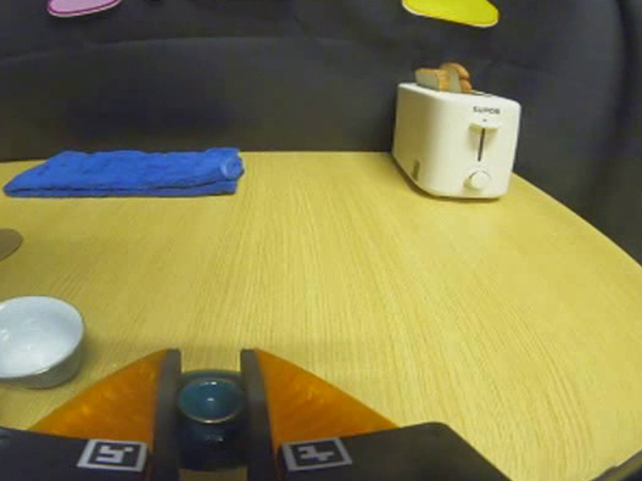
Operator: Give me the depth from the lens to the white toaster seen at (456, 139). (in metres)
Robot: 0.475 m or so.
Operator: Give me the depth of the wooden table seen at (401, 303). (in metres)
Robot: 0.325 m or so.
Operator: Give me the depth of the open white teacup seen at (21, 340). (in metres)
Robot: 0.210 m or so.
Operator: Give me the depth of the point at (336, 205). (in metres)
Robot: 0.499 m or so.
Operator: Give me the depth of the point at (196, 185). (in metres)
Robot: 0.504 m or so.
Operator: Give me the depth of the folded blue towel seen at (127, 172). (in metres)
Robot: 0.514 m or so.
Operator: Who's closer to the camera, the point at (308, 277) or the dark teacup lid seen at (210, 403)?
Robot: That would be the dark teacup lid seen at (210, 403).
